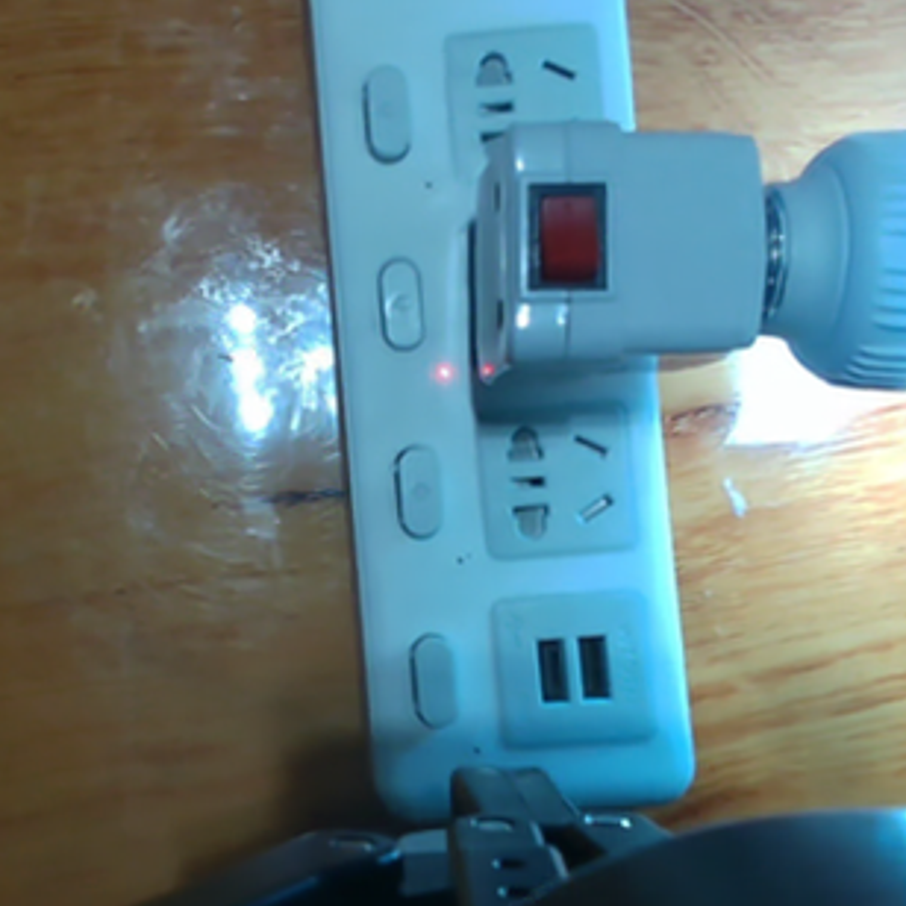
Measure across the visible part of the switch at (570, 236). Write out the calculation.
Actual span: about 1.6 cm
Edge pixels: (570, 192), (570, 286)
Span in pixels = 286 - 192 = 94 px
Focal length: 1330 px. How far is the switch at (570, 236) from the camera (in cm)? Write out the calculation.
Depth = focal length * actual span / span in pixels = 1330 * 1.6 / 94 = 22.6 cm
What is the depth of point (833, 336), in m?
0.245
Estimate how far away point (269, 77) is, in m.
0.330
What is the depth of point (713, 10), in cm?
32.6
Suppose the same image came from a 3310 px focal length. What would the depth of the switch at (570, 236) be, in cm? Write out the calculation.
Depth = focal length * actual span / span in pixels = 3310 * 1.6 / 94 = 56.3 cm
